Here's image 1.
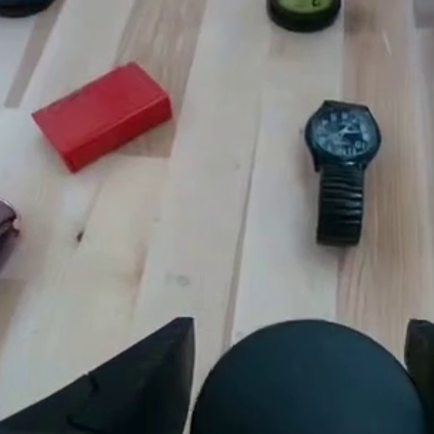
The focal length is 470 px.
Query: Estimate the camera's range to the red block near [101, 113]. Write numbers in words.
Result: Two hundred thirty-one millimetres
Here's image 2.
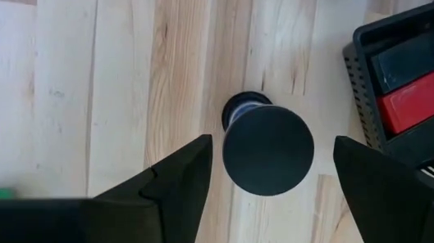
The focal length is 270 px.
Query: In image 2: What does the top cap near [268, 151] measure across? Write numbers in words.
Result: Forty-five millimetres
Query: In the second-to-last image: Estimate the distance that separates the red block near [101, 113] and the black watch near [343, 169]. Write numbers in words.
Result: One hundred twenty-two millimetres
